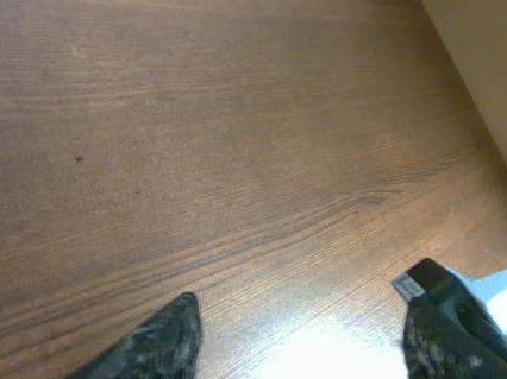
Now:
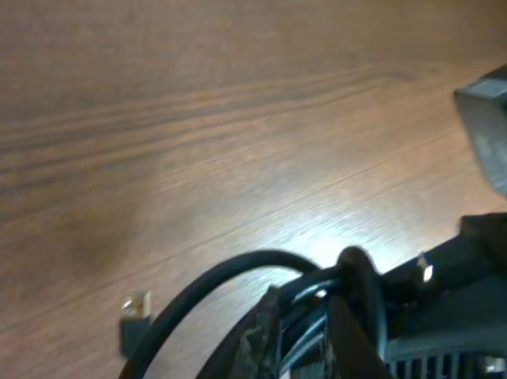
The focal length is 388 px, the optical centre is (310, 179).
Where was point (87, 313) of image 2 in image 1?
out of view
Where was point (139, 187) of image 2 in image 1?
hidden
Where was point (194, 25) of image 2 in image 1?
[189, 189]
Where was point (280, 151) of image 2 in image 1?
[269, 288]
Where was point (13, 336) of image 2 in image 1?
out of view
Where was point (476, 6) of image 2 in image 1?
[428, 129]
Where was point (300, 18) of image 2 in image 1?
[278, 167]
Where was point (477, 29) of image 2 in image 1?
[432, 147]
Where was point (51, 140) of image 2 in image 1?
[69, 311]
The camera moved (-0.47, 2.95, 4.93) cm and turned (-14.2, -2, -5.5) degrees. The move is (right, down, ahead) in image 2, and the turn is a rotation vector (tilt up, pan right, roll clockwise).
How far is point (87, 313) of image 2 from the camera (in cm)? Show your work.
Same point in image 1: out of view, so can't triangulate
Depth by eye ≈ 22.6 cm
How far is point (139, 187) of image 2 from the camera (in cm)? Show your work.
Same point in image 1: hidden, so can't triangulate
Depth by eye ≈ 25.1 cm
